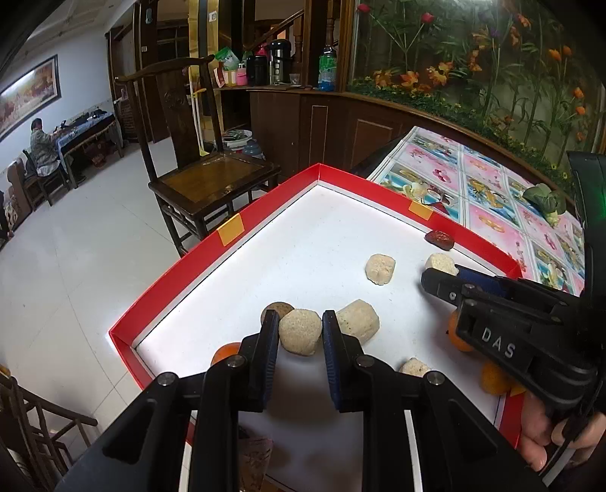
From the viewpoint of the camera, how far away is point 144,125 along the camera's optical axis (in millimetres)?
2541

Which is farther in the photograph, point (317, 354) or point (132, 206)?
point (132, 206)

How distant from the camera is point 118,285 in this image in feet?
3.337

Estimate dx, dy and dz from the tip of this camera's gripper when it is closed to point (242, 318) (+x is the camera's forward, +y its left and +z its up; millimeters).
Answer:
(22, 39, -7)

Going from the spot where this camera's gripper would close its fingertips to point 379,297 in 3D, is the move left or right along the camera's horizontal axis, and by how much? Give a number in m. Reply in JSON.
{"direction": "right", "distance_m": 0.059}

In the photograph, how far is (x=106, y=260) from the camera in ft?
3.730

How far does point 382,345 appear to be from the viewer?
14.0 centimetres

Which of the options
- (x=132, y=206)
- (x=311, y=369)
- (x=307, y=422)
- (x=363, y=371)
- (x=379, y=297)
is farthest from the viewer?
(x=132, y=206)

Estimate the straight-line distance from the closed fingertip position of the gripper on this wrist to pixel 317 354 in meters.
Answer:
0.028

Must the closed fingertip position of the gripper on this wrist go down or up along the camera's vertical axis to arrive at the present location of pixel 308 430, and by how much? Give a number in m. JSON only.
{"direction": "down", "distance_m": 0.062}

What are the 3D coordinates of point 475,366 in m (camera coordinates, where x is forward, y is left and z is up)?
(0.123, -0.131, -0.082)

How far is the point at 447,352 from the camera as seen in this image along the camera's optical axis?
133mm

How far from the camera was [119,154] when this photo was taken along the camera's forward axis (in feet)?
7.918

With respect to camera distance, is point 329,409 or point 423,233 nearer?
point 329,409

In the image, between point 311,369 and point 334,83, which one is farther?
point 334,83

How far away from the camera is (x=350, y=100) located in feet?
3.829

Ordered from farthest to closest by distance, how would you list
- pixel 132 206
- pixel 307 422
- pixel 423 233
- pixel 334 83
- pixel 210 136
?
1. pixel 210 136
2. pixel 132 206
3. pixel 334 83
4. pixel 423 233
5. pixel 307 422

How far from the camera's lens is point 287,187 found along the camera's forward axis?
0.737 feet

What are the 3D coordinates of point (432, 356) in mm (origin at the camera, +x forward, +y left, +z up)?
(132, -91, -69)

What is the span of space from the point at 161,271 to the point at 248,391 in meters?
1.274

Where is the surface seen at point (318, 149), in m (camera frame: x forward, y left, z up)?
(1.457, -0.122, 0.718)

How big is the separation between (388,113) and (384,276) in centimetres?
133.8

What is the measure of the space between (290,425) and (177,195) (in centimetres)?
85.0

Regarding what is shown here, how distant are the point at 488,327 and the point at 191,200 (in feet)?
2.725

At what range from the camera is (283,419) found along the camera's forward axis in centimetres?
10.8

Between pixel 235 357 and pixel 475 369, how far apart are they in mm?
167

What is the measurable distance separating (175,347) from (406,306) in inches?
6.62
